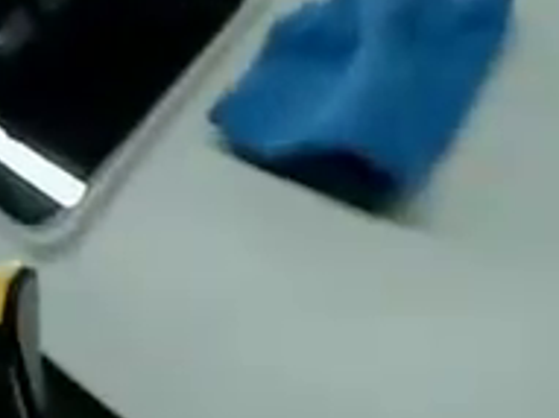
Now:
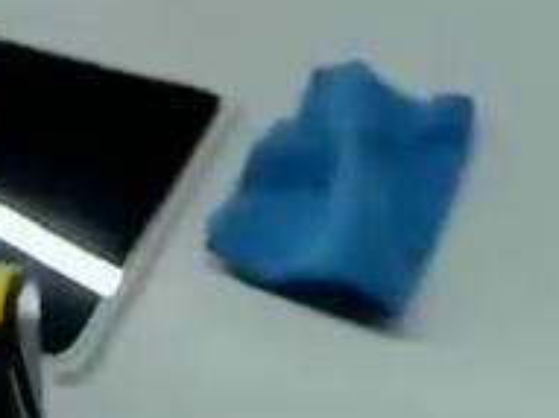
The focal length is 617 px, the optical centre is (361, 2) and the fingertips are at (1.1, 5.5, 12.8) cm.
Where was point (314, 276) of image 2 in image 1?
[322, 148]
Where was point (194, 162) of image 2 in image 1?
[213, 45]
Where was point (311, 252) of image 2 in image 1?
[322, 123]
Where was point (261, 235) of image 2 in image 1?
[272, 109]
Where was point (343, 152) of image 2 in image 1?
[369, 31]
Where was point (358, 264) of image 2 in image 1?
[370, 135]
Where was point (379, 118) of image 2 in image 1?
[411, 1]
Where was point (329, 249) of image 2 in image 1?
[341, 121]
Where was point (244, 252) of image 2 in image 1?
[250, 127]
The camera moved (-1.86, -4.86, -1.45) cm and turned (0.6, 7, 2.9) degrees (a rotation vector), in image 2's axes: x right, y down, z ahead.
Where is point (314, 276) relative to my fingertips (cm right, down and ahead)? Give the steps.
In image 1: (322, 148)
Lens distortion: too large to triangulate
Depth by eye ≈ 20.6 cm
Right of the camera ≈ -1.7 cm
Down from the camera ≈ 9.8 cm
From the fingertips = (right, down, depth) - fingertips = (-1.7, 9.8, 20.6) - (1.1, 5.5, 12.8) = (-2.8, 4.3, 7.8) cm
Between the fingers? no
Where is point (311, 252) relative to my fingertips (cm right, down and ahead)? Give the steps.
In image 1: (322, 123)
Lens distortion: too large to triangulate
Depth by eye ≈ 21.5 cm
Right of the camera ≈ -1.9 cm
Down from the camera ≈ 9.3 cm
From the fingertips = (right, down, depth) - fingertips = (-1.9, 9.3, 21.5) - (1.1, 5.5, 12.8) = (-3.0, 3.8, 8.7) cm
Between the fingers? no
